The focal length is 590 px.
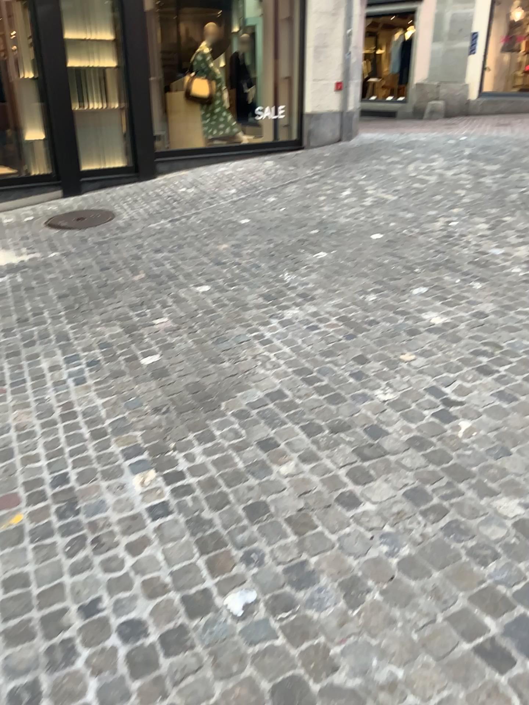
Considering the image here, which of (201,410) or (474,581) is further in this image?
(201,410)

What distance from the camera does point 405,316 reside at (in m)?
3.39

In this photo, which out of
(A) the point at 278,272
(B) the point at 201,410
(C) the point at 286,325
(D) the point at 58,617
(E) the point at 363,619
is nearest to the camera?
(E) the point at 363,619

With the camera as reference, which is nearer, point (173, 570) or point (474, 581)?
point (474, 581)

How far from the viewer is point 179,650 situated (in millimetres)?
1596

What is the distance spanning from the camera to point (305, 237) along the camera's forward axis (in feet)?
16.3

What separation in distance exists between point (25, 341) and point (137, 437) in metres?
1.49

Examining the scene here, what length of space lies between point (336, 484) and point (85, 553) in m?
0.90

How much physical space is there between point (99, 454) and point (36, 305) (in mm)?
2078

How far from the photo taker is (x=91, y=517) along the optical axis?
83.1 inches

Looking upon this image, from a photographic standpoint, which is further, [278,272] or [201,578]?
[278,272]

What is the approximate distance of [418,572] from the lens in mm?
1756

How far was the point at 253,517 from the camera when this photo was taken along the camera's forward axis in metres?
2.04

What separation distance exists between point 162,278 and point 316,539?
2.96 meters

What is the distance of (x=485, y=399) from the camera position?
2.53m

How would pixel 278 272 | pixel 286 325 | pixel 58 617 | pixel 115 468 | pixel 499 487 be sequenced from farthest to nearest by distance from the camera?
pixel 278 272, pixel 286 325, pixel 115 468, pixel 499 487, pixel 58 617

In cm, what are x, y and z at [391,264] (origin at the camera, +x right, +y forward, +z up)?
(92, 422, 58)

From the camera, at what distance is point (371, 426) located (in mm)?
2453

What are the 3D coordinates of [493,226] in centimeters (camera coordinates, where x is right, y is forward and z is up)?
(186, 475, 97)

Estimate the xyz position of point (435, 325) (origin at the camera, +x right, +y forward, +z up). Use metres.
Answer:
(0.95, 3.24, 0.11)

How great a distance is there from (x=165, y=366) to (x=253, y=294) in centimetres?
104

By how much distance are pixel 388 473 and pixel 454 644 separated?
2.32ft

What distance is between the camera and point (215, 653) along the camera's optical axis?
1.58m
